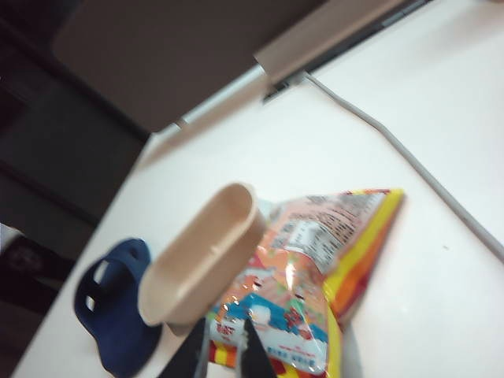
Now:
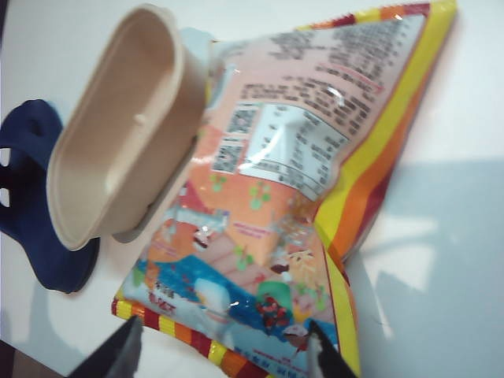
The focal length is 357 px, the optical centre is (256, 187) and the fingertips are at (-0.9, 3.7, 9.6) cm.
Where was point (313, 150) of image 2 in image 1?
[322, 246]
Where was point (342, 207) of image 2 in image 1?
[339, 284]
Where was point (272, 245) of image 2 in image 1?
[296, 282]
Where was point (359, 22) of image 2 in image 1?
[352, 194]
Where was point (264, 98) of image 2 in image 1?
[300, 218]
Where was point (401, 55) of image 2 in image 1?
[371, 208]
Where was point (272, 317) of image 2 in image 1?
[292, 320]
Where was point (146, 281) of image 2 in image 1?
[217, 318]
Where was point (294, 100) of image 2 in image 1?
[314, 219]
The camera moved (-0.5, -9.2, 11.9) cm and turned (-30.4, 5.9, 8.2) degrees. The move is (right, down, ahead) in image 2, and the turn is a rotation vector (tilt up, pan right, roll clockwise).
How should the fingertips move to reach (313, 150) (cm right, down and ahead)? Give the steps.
Match in image 1: (322, 246)
Lens distortion: small
Without the rotation = (322, 246) rotated by (30.4, -5.9, -8.2) degrees = (281, 43)
Disparity in y = 43 - 150 = -107 px
Pixels from centre = 43 - 187 = -144 px
Depth = (focal length * move down - pixels from centre * move ahead) / disparity = (357 * (-9.2) - (-144) * 11.9) / (-107) = (-3284.4 - (-1713.6)) / (-107) = -1570.8 / (-107) = 14.7 cm
Right of the camera = (x - centre x) * depth / focal length = (313 - 256) * 14.7 / 357 = 2.3 cm
Down from the camera = (y - centre y) * depth / focal length = (150 - 187) * 14.7 / 357 = -1.5 cm
Offset = (right, down, depth) - fingertips = (2.3, -1.5, 14.7) - (-0.9, 3.7, 9.6) = (3.2, -5.2, 5.1) cm
Would closing now pinch that exact spot? no
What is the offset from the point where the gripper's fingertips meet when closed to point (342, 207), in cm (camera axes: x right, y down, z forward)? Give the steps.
Match in image 1: (339, 284)
Lens distortion: small
Without the rotation = (339, 284) rotated by (30.4, -5.9, -8.2) degrees = (300, 80)
Disparity in y = 80 - 207 = -127 px
Pixels from centre = 80 - 187 = -107 px
Depth = (focal length * move down - pixels from centre * move ahead) / disparity = (357 * (-9.2) - (-107) * 11.9) / (-127) = (-3284.4 - (-1273.3)) / (-127) = -2011.1 / (-127) = 15.8 cm
Right of the camera = (x - centre x) * depth / focal length = (342 - 256) * 15.8 / 357 = 3.8 cm
Down from the camera = (y - centre y) * depth / focal length = (207 - 187) * 15.8 / 357 = 0.9 cm
Offset = (right, down, depth) - fingertips = (3.8, 0.9, 15.8) - (-0.9, 3.7, 9.6) = (4.7, -2.8, 6.2) cm
Would closing now pinch that exact spot? no
